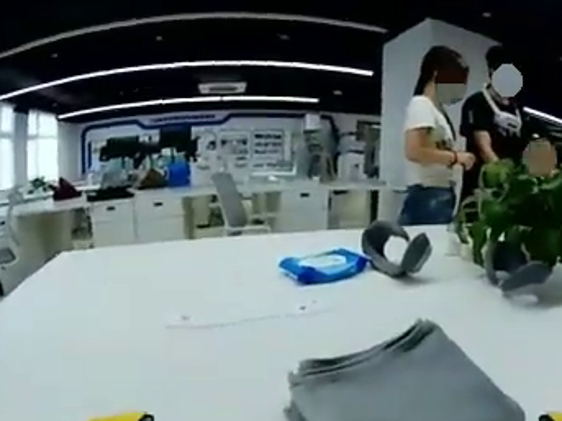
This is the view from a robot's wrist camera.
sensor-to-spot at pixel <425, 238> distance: 680 millimetres
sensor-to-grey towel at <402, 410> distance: 241 millimetres
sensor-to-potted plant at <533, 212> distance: 586 millimetres
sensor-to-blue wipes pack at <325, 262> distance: 749 millimetres
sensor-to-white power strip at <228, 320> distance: 539 millimetres
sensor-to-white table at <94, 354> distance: 425 millimetres
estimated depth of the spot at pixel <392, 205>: 3603 millimetres
